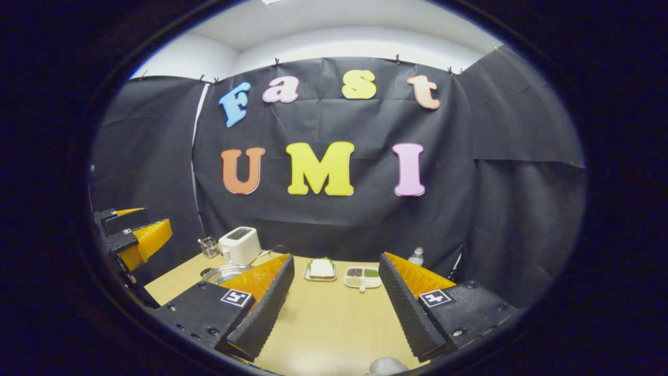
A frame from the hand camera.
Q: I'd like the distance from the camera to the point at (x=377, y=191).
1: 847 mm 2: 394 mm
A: 1
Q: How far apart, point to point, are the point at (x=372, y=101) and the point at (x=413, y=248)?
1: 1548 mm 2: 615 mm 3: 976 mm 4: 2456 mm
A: 3
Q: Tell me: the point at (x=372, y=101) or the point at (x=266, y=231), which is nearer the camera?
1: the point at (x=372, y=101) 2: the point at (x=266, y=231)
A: 1
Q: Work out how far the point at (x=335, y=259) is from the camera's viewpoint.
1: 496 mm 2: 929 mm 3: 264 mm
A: 2
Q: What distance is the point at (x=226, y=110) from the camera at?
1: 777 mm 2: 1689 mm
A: 1
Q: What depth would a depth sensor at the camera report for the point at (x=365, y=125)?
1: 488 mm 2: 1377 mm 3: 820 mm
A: 3
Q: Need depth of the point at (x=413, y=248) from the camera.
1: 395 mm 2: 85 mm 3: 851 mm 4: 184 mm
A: 3
